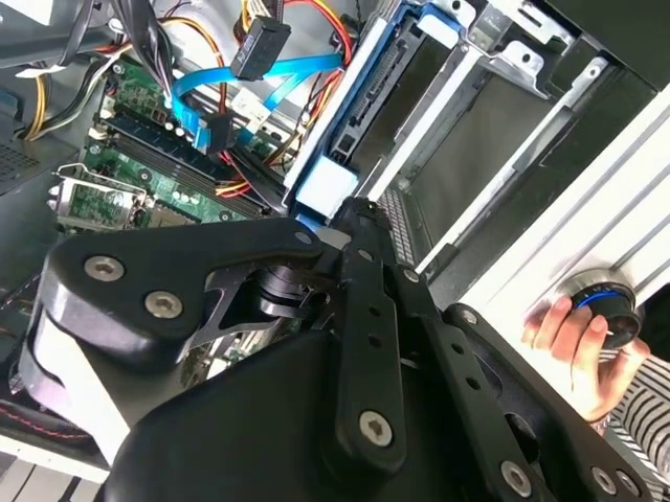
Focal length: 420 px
- Which is nearer to us in this shot, the point at column 664, row 348 or the point at column 639, row 350?
= point at column 639, row 350
- Which is nearer to us in this shot, the point at column 316, row 183 or the knob at column 605, row 303?
= point at column 316, row 183
- Which is nearer to us in this shot, the point at column 444, row 258 or the point at column 611, row 480?
= point at column 611, row 480
- Which is nearer to us in this shot, the point at column 207, row 200 or the point at column 295, row 411?
= point at column 295, row 411
